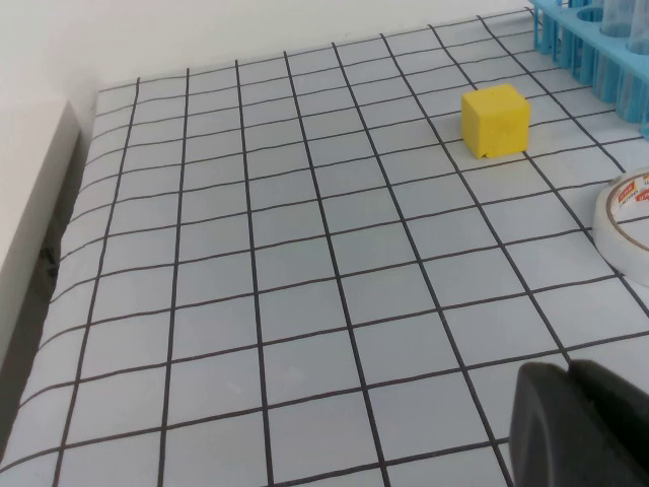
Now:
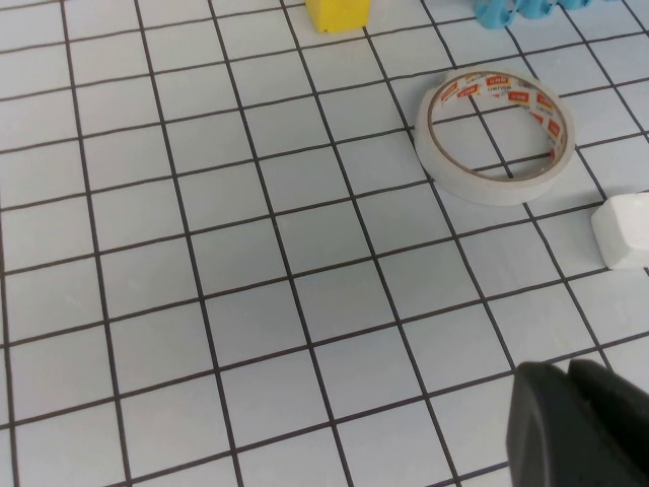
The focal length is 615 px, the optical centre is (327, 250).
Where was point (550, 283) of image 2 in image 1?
out of view
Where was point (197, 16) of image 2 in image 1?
[361, 155]
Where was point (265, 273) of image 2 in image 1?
[437, 363]
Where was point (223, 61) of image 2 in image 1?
[385, 185]
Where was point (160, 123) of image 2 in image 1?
[326, 235]
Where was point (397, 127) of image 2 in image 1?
[572, 228]
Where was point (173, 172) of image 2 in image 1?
[337, 274]
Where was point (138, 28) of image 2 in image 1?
[308, 167]
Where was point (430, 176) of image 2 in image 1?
[618, 270]
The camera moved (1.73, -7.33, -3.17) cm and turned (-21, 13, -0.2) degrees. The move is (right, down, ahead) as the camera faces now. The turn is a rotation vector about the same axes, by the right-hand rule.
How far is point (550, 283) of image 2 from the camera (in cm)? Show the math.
Same point in image 1: out of view, so can't triangulate
Depth by eye ≈ 36.0 cm
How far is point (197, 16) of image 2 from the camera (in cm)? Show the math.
Same point in image 1: (361, 155)
Lens distortion: small
With the camera's turn undone = (361, 155) rotated by (21, -13, 0.2) degrees = (214, -107)
Disparity in y = -107 - 16 = -123 px
Pixels from centre = -107 - 250 = -357 px
Depth = (focal length · move down - pixels from centre · move ahead) / disparity = (615 · (-7.33) - (-357) · (-3.17)) / (-123) = (-4507.95 - 1131.69) / (-123) = -5639.64 / (-123) = 45.9 cm
